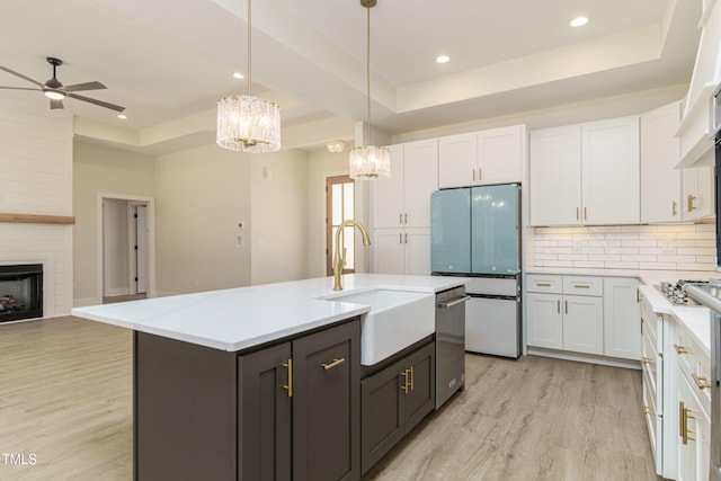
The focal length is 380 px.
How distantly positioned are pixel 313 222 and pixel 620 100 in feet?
16.7

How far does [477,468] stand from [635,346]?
7.81 feet

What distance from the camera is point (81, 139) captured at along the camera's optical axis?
6.57 meters

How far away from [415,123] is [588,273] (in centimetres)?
262

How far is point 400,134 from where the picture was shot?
5.30 metres

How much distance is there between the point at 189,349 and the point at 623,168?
13.0 ft

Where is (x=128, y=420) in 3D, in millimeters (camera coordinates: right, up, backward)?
(-1509, -1175, -2508)

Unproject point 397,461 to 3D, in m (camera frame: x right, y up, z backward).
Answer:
(0.20, -1.18, -2.05)

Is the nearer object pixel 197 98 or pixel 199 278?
pixel 197 98

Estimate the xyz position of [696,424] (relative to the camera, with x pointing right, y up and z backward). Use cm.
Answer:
(126, -69, -144)

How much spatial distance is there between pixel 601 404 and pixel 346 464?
211cm

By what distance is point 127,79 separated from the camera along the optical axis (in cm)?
460

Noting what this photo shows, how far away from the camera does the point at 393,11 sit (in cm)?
300

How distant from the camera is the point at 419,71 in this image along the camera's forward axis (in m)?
4.04

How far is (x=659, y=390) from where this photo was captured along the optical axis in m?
1.84

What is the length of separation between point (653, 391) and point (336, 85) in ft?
10.8

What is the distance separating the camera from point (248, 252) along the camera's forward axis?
645 centimetres

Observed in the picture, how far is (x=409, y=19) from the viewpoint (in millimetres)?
3107

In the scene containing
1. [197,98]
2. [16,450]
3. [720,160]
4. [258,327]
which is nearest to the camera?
[258,327]

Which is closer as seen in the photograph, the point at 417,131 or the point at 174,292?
the point at 417,131

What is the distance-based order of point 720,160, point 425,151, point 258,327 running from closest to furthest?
point 258,327, point 720,160, point 425,151

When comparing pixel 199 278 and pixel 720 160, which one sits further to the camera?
pixel 199 278

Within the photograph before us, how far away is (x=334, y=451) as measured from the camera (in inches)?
63.3
